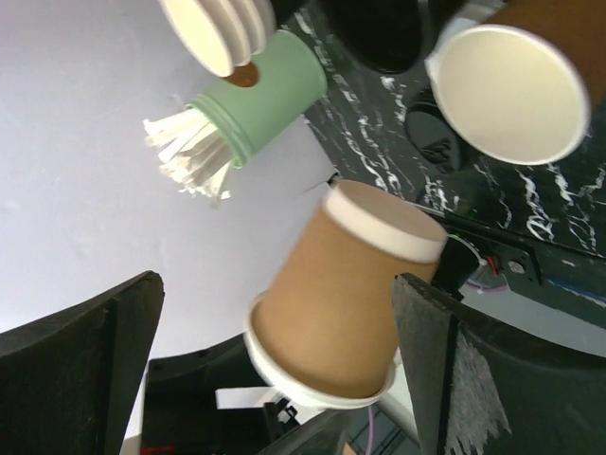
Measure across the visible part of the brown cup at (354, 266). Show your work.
Actual size ≈ 10.5 cm
Opposite edges: (302, 383), (387, 193)
Size in the image = √((387 - 302)² + (383 - 193)²) = 208 px
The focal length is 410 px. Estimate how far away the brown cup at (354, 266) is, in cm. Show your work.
Distance from the camera = focal length · actual size / size in the image = 410 · 10.5 / 208 = 20.7 cm
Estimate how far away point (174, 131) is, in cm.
52.6
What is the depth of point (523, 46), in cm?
19.1
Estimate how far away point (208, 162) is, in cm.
48.0
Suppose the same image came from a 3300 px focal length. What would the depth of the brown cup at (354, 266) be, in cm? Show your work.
Distance from the camera = focal length · actual size / size in the image = 3300 · 10.5 / 208 = 166.6 cm
